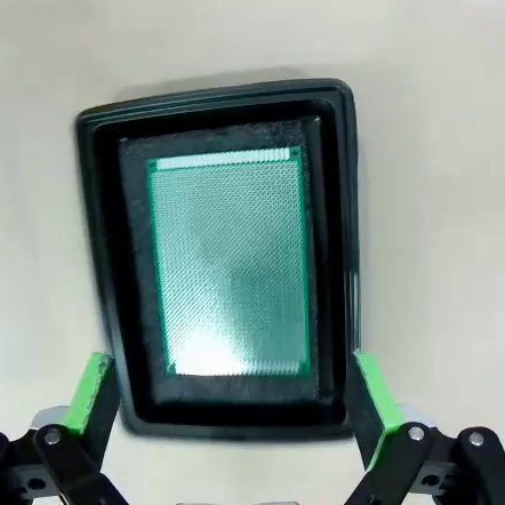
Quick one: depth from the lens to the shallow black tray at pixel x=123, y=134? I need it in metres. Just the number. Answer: 0.21
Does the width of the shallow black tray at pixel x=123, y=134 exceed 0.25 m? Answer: nope
